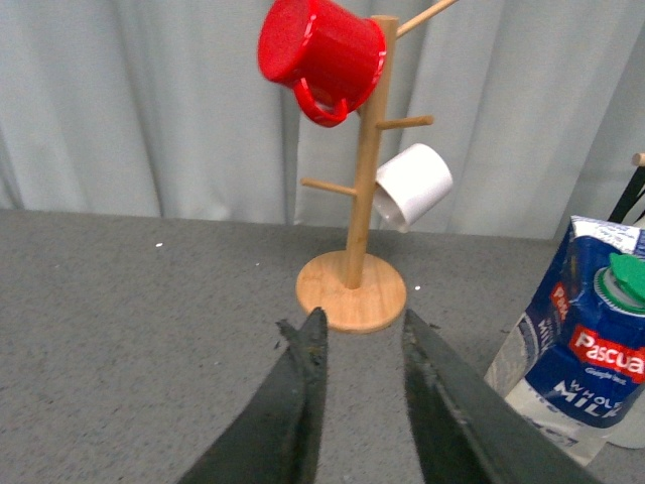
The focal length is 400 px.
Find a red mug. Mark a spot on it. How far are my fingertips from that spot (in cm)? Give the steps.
Where the fingertips would meet: at (362, 322), depth ~ 10.2 cm
Red mug: at (320, 52), depth ~ 26.7 cm
Ahead = object depth - fingertip depth = 26.7 - 10.2 = 16.5 cm
Right of the fingertips ~ -1.1 cm
Down from the fingertips ~ -14.9 cm
Straight-line distance = sqrt(ahead**2 + right**2 + down**2) = sqrt(16.5**2 + (-1.1)**2 + (-14.9)**2) = 22.3 cm
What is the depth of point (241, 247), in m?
0.55
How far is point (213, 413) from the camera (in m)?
0.35
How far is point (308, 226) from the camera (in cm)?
59.5
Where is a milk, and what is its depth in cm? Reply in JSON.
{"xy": [585, 353], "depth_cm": 22.1}
